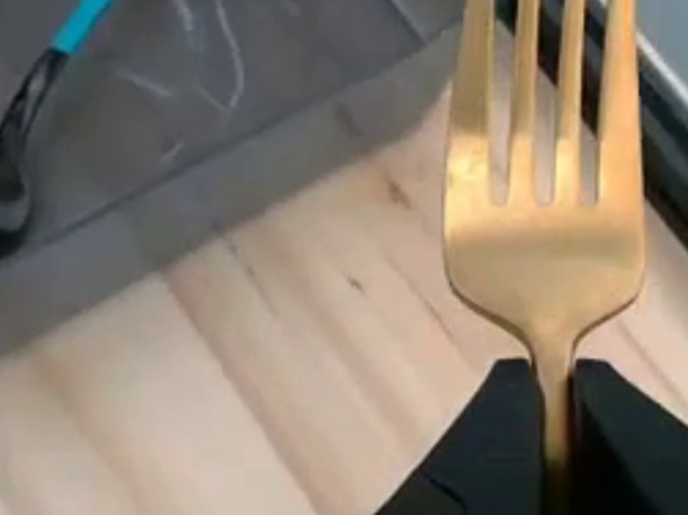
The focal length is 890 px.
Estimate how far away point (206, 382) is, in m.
0.214
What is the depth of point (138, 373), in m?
0.210
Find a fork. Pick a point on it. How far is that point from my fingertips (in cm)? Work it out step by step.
Where the fingertips would meet: at (566, 395), depth: about 10.9 cm
Fork: at (544, 253), depth: about 11.1 cm
Forward = object depth - fingertip depth = 11.1 - 10.9 = 0.2 cm
Right of the fingertips: about -0.3 cm
Down from the fingertips: about -1.7 cm
Straight-line distance = sqrt(forward^2 + right^2 + down^2) = sqrt(0.2^2 + (-0.3)^2 + (-1.7)^2) = 1.7 cm
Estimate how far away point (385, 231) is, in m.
0.241
